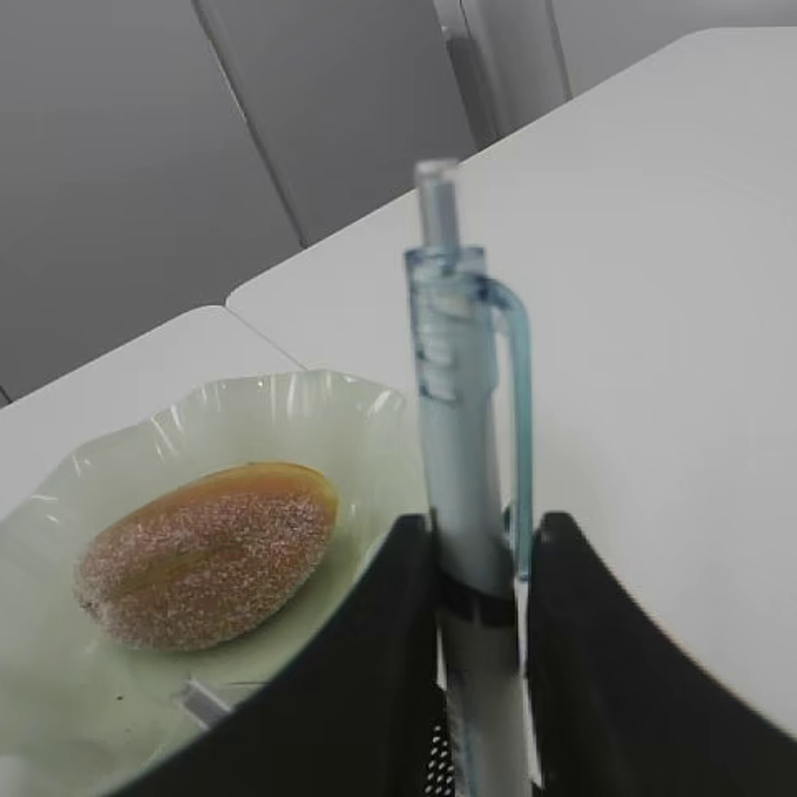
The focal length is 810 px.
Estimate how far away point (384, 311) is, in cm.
57.3
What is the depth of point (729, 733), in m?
0.07
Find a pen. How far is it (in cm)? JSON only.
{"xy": [459, 417], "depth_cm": 10.4}
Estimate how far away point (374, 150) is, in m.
1.21
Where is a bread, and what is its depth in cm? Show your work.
Position in the image: (206, 553)
Edge pixels: (180, 489), (244, 633)
Span in pixels = sqrt((244 - 180)^2 + (633 - 489)^2) = 158 px
Physical span ≈ 6.5 cm
Distance = focal length * physical span / span in pixels = 810 * 6.5 / 158 = 33.3 cm
